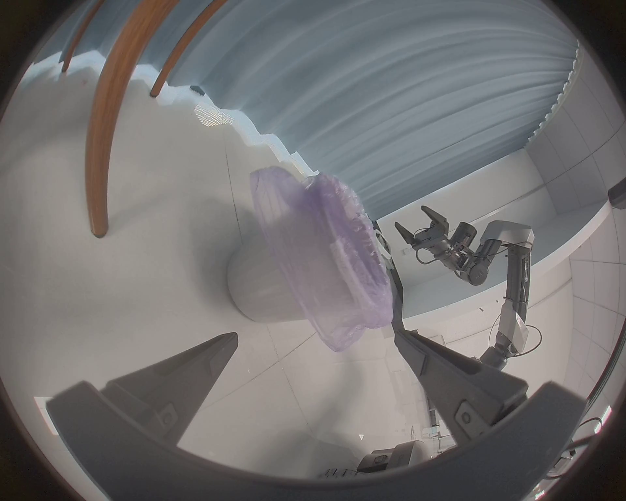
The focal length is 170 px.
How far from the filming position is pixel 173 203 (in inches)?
10.29

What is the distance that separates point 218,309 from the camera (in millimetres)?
278

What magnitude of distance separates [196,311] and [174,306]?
0.038 m

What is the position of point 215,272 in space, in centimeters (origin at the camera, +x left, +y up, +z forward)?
(18.7, -4.3, 29.7)

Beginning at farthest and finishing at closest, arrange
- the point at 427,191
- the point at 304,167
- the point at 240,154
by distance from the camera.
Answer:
the point at 427,191 > the point at 304,167 > the point at 240,154

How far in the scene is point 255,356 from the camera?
0.303 metres

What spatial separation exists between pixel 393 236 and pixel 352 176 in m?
1.459

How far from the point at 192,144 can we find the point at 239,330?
46.3 cm

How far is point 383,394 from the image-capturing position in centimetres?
62.1

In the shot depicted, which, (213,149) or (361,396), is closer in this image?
(213,149)

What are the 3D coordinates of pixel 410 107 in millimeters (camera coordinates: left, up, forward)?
(-507, 744, 637)

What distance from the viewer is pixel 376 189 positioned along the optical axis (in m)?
1.446

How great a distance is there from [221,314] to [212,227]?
177 millimetres

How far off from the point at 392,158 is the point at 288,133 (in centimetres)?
78.8

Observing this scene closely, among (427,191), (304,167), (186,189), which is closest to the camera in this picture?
(186,189)

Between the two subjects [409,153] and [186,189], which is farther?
[409,153]

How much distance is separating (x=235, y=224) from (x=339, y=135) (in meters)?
0.736

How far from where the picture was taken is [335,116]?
2.182ft

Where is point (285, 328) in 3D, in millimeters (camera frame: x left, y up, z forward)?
(69, -198, 401)

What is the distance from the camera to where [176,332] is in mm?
201

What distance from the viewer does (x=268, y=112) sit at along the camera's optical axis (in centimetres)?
54.3

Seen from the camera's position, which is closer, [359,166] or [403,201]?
[359,166]

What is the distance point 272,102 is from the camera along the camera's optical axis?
513 mm
